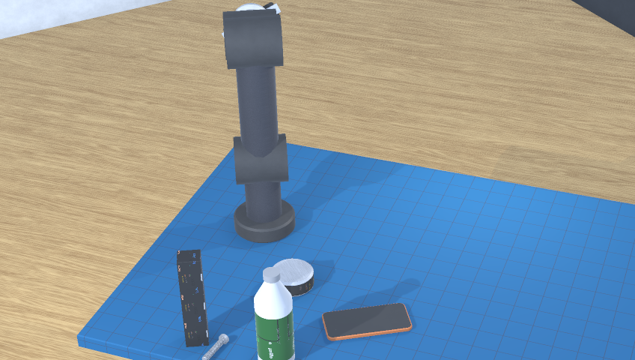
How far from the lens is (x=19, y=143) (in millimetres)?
4423

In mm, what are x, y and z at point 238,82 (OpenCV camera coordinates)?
(-152, -188, 2270)

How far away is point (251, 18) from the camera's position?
7.266 ft

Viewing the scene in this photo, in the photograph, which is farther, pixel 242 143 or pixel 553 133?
pixel 553 133

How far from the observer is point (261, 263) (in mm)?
2381

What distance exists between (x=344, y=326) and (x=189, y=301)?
29.6 cm

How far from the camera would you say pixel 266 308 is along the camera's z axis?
6.706ft

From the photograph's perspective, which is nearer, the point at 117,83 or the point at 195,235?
the point at 195,235

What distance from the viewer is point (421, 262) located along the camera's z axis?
2.37m

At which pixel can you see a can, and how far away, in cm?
[296,276], 228.6 cm

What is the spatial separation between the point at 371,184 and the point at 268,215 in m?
0.29

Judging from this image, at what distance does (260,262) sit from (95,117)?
2351 mm

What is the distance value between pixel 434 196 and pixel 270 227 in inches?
15.08

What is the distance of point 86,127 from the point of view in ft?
14.79

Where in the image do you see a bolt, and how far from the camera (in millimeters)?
(216, 346), 2152 millimeters

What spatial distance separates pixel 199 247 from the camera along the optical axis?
7.985 feet

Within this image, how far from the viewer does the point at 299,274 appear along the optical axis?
2289 mm

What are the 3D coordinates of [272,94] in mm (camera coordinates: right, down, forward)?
(-86, -164, 2286)

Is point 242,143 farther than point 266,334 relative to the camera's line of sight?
Yes
